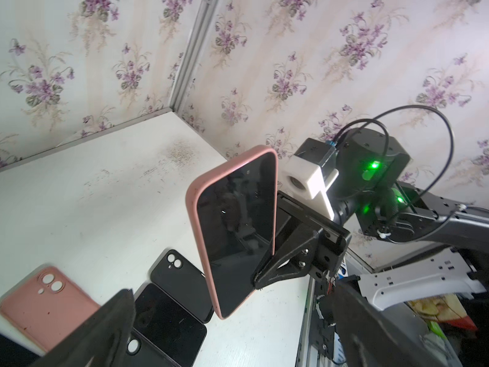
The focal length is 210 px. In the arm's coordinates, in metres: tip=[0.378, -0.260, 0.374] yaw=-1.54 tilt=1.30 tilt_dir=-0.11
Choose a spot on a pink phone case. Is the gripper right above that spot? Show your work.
Pink phone case: pixel (198, 222)
Going straight down, the gripper lands: below the image
Error right in the image ~ -0.021 m
Error up in the image ~ 0.039 m
Image right, in the arm's axes = (cos(yaw), sin(yaw)) = (cos(-1.54), sin(-1.54)) = (0.031, -1.000)
Image up, in the arm's axes = (-sin(yaw), cos(yaw)) = (1.000, 0.031)
Move = error right * image right + error up * image up = -0.021 * (0.031, -1.000) + 0.039 * (1.000, 0.031) = (0.038, 0.022) m
Target = tip + move = (0.378, -0.260) + (0.038, 0.022) = (0.416, -0.238) m
Distance to move = sqrt(0.038**2 + 0.022**2) = 0.044 m
Lined up (within 0.02 m)? 0.044 >= 0.02, so no
